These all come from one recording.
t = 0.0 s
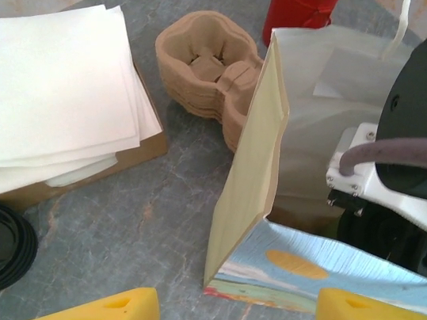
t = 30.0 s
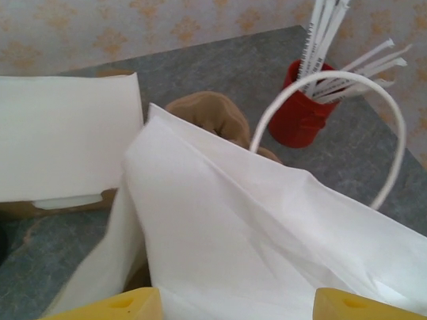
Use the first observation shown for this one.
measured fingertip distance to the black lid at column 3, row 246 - 334 mm.
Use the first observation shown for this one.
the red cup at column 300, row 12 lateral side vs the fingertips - Right.
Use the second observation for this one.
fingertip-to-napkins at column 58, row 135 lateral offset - Left: 239 mm.
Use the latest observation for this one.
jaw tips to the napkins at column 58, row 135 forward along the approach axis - 329 mm.
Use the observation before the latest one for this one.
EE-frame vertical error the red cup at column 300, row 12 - Up: 102 mm.
